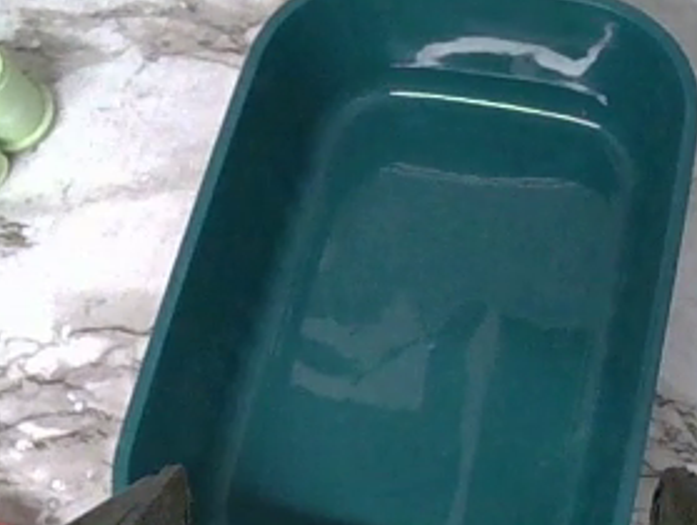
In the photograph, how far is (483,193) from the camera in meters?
0.40

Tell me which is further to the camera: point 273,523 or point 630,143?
point 630,143

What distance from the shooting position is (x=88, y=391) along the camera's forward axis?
1.312ft

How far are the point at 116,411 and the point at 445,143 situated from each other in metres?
0.17

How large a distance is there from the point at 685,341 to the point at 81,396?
239 mm

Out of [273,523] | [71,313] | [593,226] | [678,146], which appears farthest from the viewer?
[71,313]

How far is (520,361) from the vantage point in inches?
14.59

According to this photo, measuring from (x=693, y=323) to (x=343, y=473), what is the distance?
0.480ft

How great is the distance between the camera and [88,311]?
41.5cm

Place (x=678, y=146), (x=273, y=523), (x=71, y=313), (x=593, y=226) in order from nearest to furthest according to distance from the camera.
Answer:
(x=678, y=146) < (x=273, y=523) < (x=593, y=226) < (x=71, y=313)

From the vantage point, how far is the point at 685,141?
1.078ft

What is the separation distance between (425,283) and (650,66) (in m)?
0.12

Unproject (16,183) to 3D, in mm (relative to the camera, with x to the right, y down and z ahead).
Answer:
(-143, -33, 447)

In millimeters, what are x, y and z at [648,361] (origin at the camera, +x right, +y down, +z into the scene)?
(94, 31, 299)

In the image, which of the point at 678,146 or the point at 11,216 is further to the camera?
the point at 11,216

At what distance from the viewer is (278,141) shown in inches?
15.41

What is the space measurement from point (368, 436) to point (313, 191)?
4.15 inches

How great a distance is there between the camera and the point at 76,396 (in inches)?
15.74

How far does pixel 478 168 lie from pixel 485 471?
126 mm

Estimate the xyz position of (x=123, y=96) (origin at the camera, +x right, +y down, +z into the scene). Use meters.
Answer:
(-0.099, -0.072, 0.456)

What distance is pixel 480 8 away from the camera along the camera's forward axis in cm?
38.0

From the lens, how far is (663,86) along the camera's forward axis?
353 millimetres
